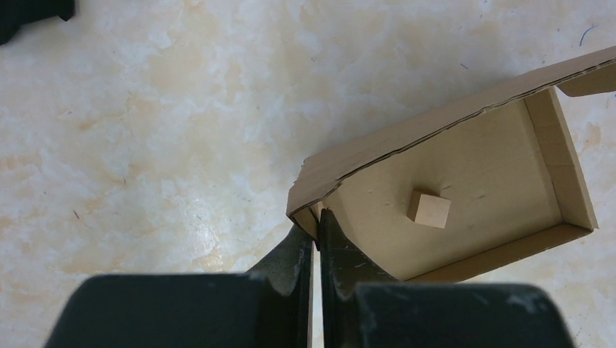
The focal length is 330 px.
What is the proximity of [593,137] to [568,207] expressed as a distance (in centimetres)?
6.6

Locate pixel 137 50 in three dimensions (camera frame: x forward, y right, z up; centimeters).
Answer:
(28.8, -14.9, 10.8)

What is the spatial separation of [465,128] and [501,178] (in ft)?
0.174

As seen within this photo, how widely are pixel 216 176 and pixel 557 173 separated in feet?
0.954

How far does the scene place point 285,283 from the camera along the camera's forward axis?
71mm

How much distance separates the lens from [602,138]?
0.271 m

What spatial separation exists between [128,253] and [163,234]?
0.126 ft

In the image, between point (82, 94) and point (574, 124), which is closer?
point (574, 124)

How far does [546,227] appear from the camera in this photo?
0.900 ft

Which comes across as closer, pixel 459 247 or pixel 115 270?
pixel 459 247

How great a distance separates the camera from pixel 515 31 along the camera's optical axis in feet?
0.884

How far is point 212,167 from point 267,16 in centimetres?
13.9

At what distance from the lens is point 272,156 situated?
0.946 ft

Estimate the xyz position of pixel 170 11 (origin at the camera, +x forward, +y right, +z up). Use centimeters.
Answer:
(28.4, -11.9, 14.0)

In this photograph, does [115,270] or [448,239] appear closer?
[448,239]

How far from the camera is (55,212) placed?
11.94 inches

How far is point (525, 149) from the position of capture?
0.874ft

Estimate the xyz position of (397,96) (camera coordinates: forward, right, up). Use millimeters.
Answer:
(279, 77, 67)

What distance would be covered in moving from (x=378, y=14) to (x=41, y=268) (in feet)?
1.252

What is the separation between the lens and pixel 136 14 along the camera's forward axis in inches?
11.27

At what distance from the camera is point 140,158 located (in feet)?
0.968
